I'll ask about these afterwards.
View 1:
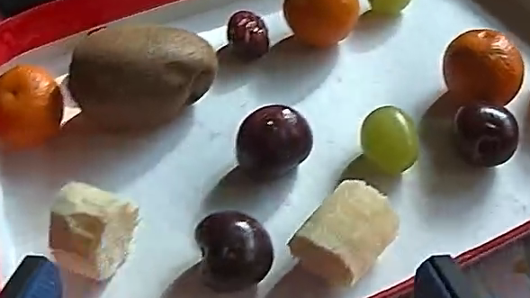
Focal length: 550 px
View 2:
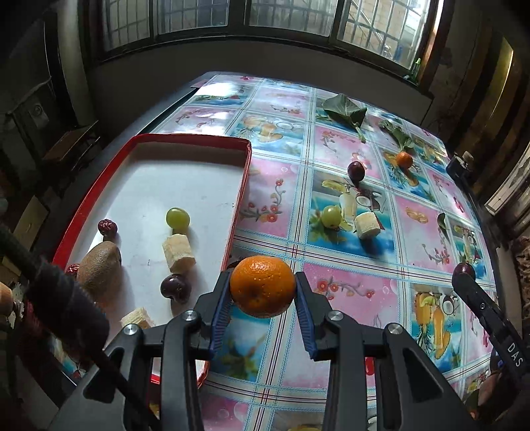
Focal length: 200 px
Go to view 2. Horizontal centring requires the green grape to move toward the right.
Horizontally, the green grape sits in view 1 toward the right.
